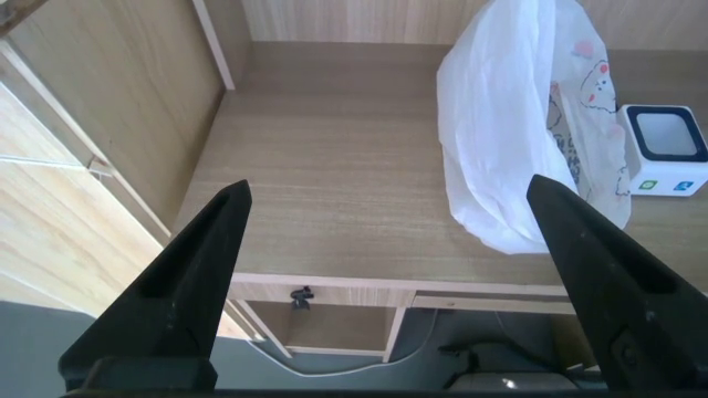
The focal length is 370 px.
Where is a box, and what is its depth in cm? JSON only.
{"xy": [665, 148], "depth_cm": 44.8}
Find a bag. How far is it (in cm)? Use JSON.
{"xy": [527, 121], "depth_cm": 34.3}
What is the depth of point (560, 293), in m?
0.417
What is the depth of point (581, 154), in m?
0.460
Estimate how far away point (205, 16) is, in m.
0.481
